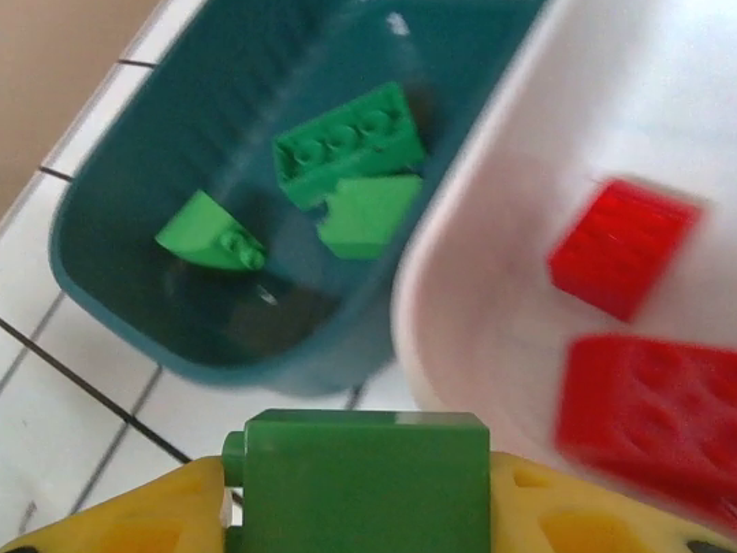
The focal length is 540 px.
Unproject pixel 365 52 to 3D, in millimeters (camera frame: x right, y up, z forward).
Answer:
(-2, 122, 296)

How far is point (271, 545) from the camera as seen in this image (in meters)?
0.082

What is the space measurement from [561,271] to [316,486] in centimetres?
13.1

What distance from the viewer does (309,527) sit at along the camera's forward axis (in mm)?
82

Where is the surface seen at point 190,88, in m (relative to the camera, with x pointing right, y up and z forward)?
(-0.087, 0.092, 0.261)

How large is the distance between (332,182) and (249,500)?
0.176m

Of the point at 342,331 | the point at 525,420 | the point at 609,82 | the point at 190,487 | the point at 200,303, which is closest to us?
the point at 190,487

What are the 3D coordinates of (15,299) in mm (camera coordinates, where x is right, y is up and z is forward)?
(-217, -14, 320)

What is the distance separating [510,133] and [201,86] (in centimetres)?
16.6

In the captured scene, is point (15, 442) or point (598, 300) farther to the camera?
point (15, 442)

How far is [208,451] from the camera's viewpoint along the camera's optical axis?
226 mm

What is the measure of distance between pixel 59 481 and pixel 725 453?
10.46 inches

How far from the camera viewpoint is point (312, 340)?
0.153 meters

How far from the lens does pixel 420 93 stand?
0.268m

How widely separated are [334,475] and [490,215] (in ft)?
0.372

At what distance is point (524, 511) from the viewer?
2.88 inches

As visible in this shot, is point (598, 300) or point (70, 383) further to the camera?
point (70, 383)

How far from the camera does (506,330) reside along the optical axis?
20.1 centimetres

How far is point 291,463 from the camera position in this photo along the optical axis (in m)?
0.084

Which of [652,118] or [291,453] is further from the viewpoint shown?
[652,118]

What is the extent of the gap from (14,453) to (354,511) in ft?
0.862

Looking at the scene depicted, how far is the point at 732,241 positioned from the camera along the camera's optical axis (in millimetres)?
187

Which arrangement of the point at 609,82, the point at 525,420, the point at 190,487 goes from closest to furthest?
the point at 190,487
the point at 525,420
the point at 609,82
